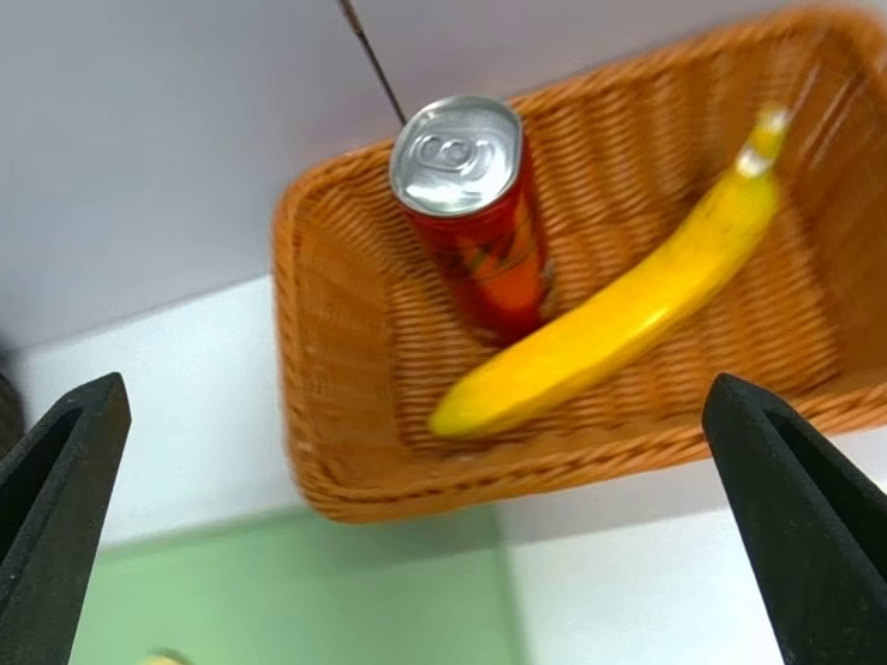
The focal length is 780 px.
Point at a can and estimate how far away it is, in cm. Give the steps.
Position in the image: (463, 184)
Edge pixels: (417, 235), (536, 206)
Apparent size = √((536 − 417)² + (235 − 206)²) = 122 px
Real size ≈ 5.1 cm
Depth = focal length × real size / apparent size = 780 × 5.1 / 122 = 32.6 cm
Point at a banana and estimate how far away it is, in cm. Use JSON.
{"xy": [538, 373], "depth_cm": 38.4}
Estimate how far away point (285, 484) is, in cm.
47.8
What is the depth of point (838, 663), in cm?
8.4
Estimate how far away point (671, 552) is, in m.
0.39
